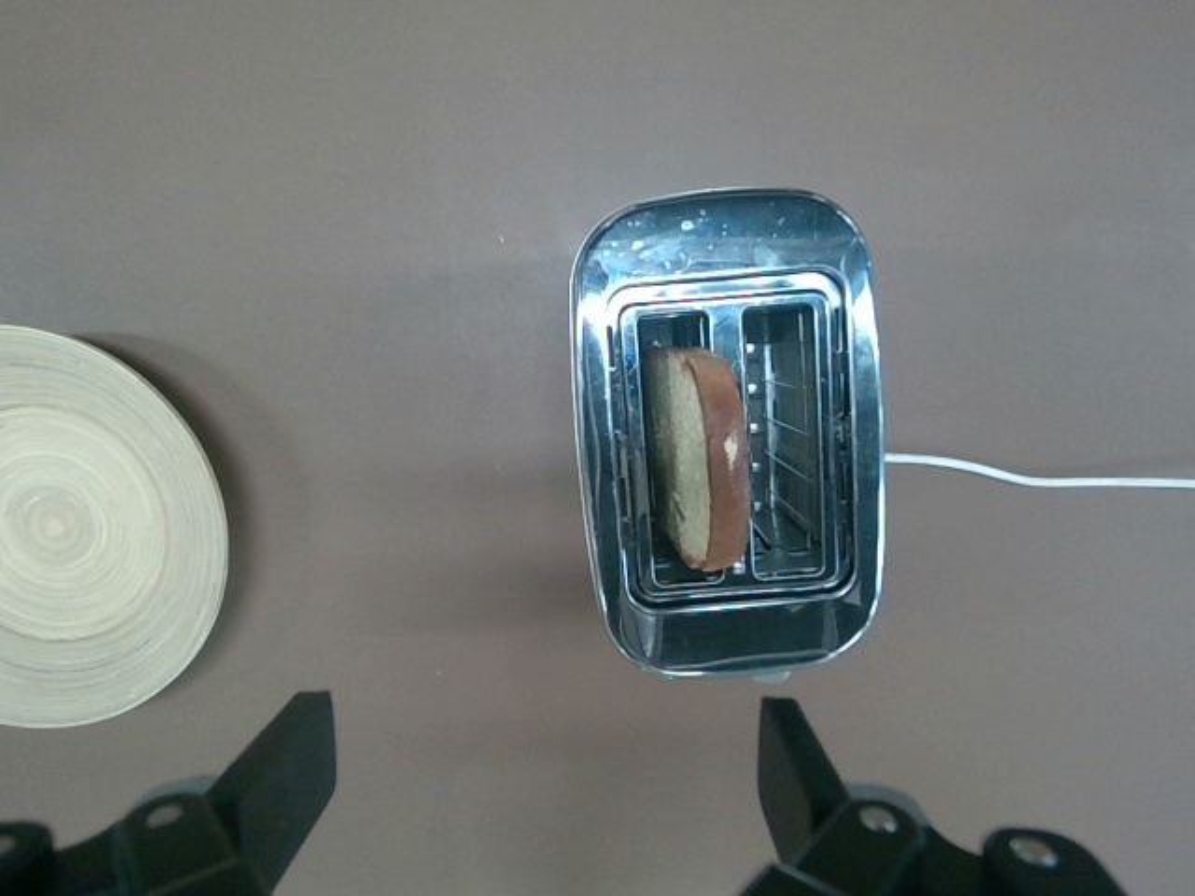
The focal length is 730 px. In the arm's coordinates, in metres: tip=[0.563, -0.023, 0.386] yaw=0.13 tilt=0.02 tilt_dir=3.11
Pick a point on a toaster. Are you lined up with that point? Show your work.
Toaster: at (725, 631)
Where the gripper would land: (586, 521)
Offset right in the picture ≈ 0.072 m
Offset up in the picture ≈ -0.059 m
Picture right, in the arm's axes = (cos(yaw), sin(yaw)) = (cos(0.13), sin(0.13)) = (0.992, 0.130)
Picture up, in the arm's axes = (-sin(yaw), cos(yaw)) = (-0.130, 0.992)
Move = offset right × picture right + offset up × picture up = 0.072 × (0.992, 0.130) + (-0.059) × (-0.130, 0.992) = (0.079, -0.049) m
New position = tip + move = (0.563, -0.023) + (0.079, -0.049) = (0.642, -0.072) m
Length of the move = √(0.079² + (-0.049)²) = 0.093 m
Lined up (within 0.02 m)? 0.093 ≥ 0.02, so no
